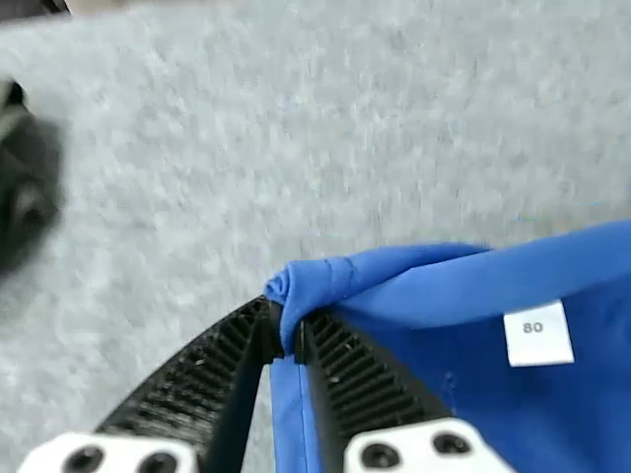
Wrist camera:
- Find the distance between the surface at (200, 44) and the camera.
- 30.0 centimeters
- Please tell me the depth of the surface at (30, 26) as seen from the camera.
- 34.0 centimeters
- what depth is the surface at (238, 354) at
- 10.6 centimeters
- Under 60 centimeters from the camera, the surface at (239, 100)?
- yes
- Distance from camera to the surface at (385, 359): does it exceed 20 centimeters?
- no
